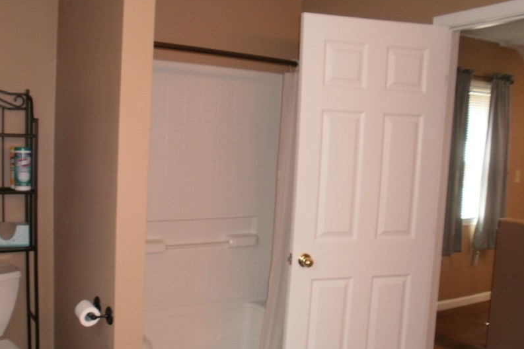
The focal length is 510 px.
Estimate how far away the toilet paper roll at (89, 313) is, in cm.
205.3
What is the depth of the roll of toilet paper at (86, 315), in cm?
205.3
